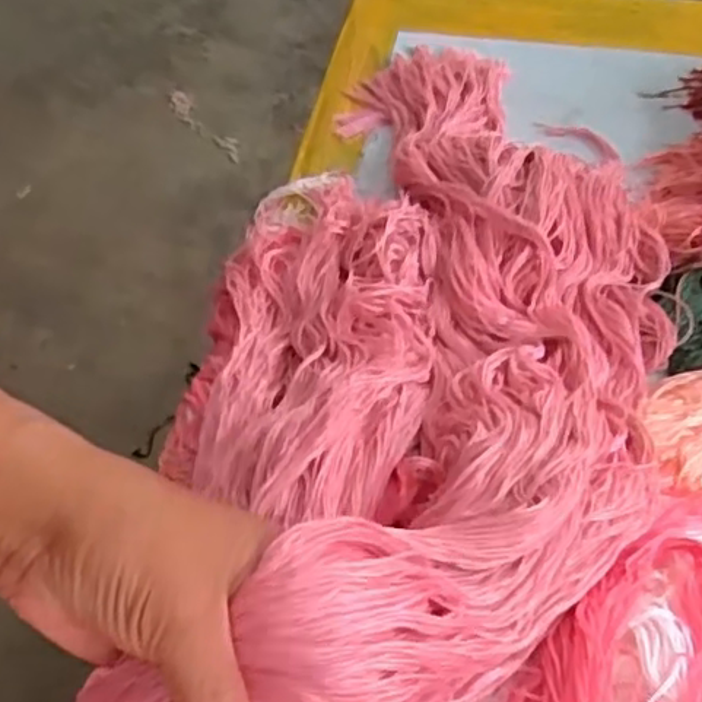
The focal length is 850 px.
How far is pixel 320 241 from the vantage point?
527mm

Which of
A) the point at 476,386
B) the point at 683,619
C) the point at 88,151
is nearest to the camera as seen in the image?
the point at 683,619

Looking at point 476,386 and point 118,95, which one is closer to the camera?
point 476,386

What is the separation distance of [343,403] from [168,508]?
0.153 metres

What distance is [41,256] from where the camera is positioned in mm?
1513

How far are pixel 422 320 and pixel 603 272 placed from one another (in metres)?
0.125

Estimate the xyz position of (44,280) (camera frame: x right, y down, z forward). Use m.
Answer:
(-0.539, -0.126, 1.501)

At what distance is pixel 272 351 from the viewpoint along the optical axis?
1.614 ft

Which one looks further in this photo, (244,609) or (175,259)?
(175,259)

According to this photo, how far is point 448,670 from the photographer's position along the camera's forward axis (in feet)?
1.024

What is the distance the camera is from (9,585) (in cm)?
29.8

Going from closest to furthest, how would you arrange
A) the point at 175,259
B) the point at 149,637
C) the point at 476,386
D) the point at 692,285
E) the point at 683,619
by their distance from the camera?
the point at 149,637, the point at 683,619, the point at 476,386, the point at 692,285, the point at 175,259

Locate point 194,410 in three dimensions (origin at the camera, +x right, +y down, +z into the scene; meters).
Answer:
(-0.089, 0.033, 0.493)

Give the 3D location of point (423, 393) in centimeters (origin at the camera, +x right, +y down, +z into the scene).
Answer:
(4.0, 2.2, 46.4)

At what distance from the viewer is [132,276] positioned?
146.7cm

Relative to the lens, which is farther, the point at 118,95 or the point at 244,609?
the point at 118,95

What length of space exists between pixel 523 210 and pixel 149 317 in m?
1.025

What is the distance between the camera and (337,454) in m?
0.419

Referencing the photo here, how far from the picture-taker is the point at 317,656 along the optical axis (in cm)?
28.6

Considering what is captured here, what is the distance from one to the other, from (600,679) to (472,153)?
34.3 centimetres

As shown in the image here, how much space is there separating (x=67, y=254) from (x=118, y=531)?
131.3 centimetres

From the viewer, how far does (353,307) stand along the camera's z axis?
48.3 centimetres

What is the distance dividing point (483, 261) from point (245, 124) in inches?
49.24
